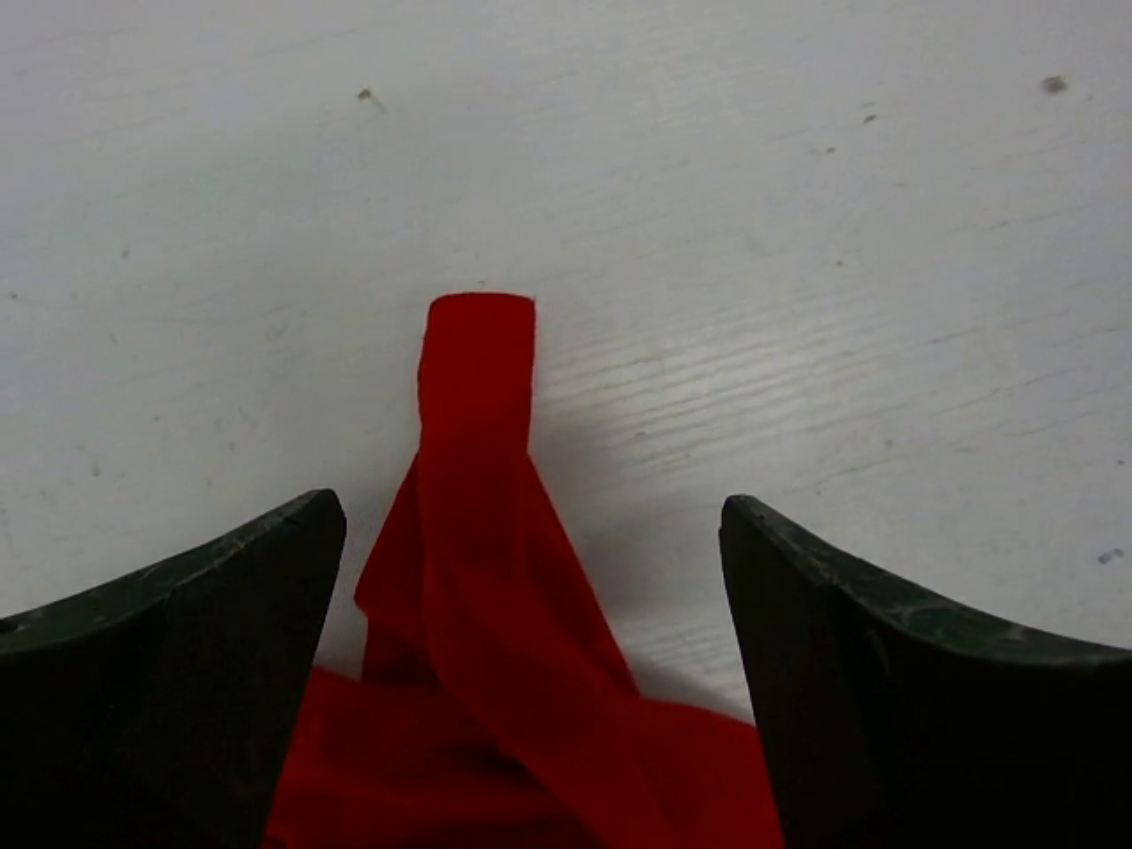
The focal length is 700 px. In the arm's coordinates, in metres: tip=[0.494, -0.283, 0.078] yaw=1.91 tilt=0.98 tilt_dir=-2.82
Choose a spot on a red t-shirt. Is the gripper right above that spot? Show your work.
Red t-shirt: at (478, 584)
Going straight down, the gripper lands at: (532, 507)
Offset right in the image ≈ -0.013 m
Offset up in the image ≈ -0.020 m
Image right, in the arm's axes = (cos(yaw), sin(yaw)) = (cos(1.91), sin(1.91)) = (-0.333, 0.943)
Image up, in the arm's axes = (-sin(yaw), cos(yaw)) = (-0.943, -0.333)
Move = offset right × image right + offset up × image up = -0.013 × (-0.333, 0.943) + (-0.020) × (-0.943, -0.333) = (0.023, -0.006) m
Goal = tip + move = (0.494, -0.283) + (0.023, -0.006) = (0.517, -0.289) m
Distance to move = √(0.023² + (-0.006)²) = 0.024 m
Lined up (within 0.02 m)? 0.024 ≥ 0.02, so no
